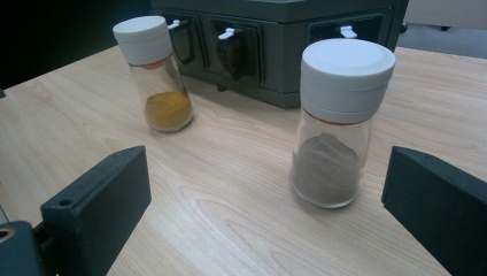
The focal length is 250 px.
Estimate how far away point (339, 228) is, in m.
0.22
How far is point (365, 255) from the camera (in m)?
0.20
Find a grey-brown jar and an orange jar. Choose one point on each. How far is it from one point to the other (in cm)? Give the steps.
Grey-brown jar: pixel (339, 123), depth ≈ 17.0 cm
Orange jar: pixel (155, 73), depth ≈ 29.3 cm
Difference across the image ≈ 18.1 cm
Depth difference = 29.3 − 17.0 = 12.3 cm
Distance = √(difference across the image² + depth difference²) = √(18.1² + 12.3²) = 21.9 cm
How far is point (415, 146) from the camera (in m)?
0.28
